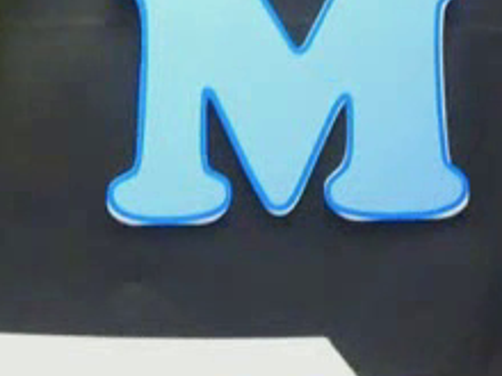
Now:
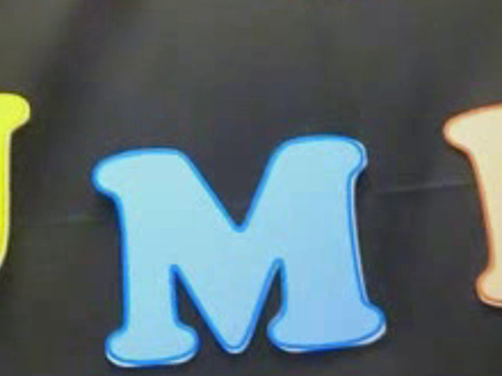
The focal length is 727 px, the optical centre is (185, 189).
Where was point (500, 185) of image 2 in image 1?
out of view
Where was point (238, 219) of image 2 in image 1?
[296, 38]
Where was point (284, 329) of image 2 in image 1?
[344, 188]
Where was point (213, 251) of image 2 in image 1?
[261, 76]
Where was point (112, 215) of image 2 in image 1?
[131, 18]
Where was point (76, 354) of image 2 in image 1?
[66, 203]
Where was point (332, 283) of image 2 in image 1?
[408, 133]
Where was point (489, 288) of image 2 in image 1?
out of view
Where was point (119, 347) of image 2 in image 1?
[126, 197]
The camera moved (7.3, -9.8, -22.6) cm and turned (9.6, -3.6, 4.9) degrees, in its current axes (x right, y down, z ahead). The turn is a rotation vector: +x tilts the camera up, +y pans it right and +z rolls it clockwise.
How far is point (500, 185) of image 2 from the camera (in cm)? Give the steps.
Same point in image 1: out of view, so can't triangulate
Depth ~ 90.2 cm
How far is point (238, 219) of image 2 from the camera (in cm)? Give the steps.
Same point in image 1: (296, 38)
Lens distortion: too large to triangulate
Depth ~ 90.5 cm
